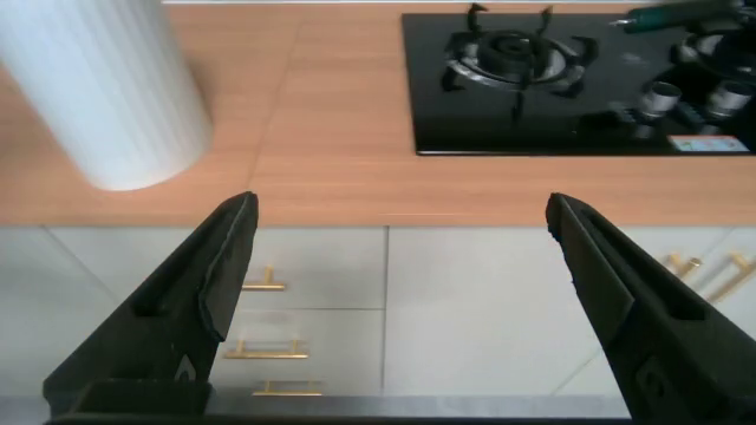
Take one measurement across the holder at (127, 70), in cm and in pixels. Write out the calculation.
Physical span ≈ 14.3 cm
Edges: (37, 110), (177, 48)
Span in the image = √((177 - 37)² + (110 - 48)²) = 153 px
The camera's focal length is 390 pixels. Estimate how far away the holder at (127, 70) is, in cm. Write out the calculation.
Distance from the camera = focal length × physical span / span in the image = 390 × 14.3 / 153 = 36.5 cm
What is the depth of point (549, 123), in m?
0.537
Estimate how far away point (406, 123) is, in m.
0.535
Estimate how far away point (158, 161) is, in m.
0.423
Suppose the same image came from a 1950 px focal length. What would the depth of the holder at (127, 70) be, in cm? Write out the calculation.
Distance from the camera = focal length × physical span / span in the image = 1950 × 14.3 / 153 = 182.3 cm
